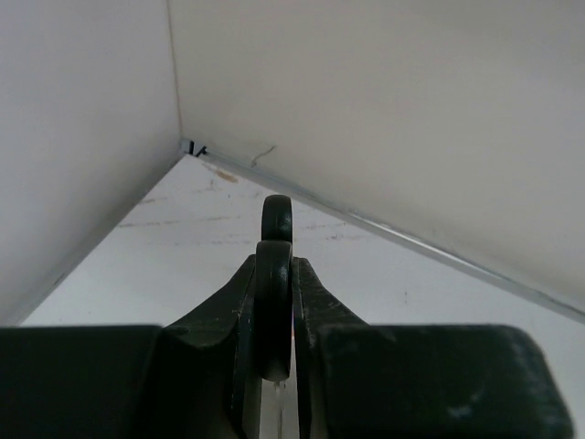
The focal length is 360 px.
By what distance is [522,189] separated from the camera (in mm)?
354

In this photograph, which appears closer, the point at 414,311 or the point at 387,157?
the point at 414,311

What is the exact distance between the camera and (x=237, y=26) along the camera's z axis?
0.343 metres

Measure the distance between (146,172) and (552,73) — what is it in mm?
410

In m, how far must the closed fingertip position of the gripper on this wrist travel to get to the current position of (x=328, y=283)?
0.219

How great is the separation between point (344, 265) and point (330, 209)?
8.3 centimetres

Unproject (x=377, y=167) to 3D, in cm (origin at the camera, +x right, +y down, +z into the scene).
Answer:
(9.1, -6.3, 39.9)

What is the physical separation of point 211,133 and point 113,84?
144mm

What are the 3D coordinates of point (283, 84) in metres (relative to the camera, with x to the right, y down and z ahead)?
(-0.012, -0.145, 0.370)

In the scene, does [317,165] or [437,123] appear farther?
[317,165]

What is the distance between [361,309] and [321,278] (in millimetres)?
50

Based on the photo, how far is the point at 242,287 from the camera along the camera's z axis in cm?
10.5

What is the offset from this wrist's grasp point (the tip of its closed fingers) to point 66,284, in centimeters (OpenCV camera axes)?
(-18.8, 3.5, 15.0)

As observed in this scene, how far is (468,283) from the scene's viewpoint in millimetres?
402

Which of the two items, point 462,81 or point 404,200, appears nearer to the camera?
point 462,81

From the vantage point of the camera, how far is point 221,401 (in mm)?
62

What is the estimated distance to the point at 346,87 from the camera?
13.67 inches

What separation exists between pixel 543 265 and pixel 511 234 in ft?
0.198

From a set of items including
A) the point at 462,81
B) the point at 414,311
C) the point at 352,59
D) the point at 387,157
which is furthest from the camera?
the point at 387,157

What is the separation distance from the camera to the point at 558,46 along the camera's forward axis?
0.266 metres

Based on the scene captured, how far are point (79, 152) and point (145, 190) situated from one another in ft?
0.405

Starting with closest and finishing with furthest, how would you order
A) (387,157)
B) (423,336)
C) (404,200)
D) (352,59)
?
(423,336) < (352,59) < (387,157) < (404,200)

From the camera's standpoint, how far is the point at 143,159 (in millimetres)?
410

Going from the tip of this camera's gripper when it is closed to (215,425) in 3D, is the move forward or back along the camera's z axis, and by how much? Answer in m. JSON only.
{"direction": "back", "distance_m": 0.084}

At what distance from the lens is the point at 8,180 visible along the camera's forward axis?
0.844 ft

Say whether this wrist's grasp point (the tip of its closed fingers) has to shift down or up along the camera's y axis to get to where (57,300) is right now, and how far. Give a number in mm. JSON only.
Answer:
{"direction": "down", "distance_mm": 46}

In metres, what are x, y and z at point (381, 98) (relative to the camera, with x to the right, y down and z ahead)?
(0.083, -0.121, 0.342)
